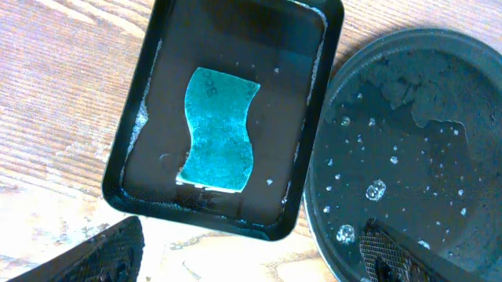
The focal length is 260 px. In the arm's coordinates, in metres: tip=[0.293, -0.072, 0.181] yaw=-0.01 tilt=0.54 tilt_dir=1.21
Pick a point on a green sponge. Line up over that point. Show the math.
Green sponge: at (216, 169)
Spot straight below the gripper: (218, 180)
Offset right in the picture ~ -0.002 m
Offset up in the picture ~ 0.012 m
Picture right, in the arm's axes = (cos(yaw), sin(yaw)) = (cos(-0.01), sin(-0.01)) = (1.000, -0.010)
Picture up, in the arm's axes = (-sin(yaw), cos(yaw)) = (0.010, 1.000)
Move = offset right * picture right + offset up * picture up = -0.002 * (1.000, -0.010) + 0.012 * (0.010, 1.000) = (-0.002, 0.012) m
Target = tip + move = (0.293, -0.072) + (-0.002, 0.012) = (0.291, -0.060) m
Distance to move = sqrt((-0.002)**2 + 0.012**2) = 0.012 m
Lined up before moving (within 0.02 m)? 0.012 < 0.02, so yes
